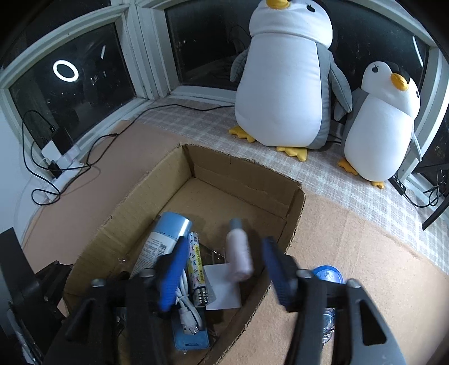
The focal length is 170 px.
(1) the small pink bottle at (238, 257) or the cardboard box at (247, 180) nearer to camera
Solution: small pink bottle
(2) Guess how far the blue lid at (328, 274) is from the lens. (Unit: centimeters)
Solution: 15.3
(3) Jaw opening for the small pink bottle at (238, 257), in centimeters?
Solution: 2.6
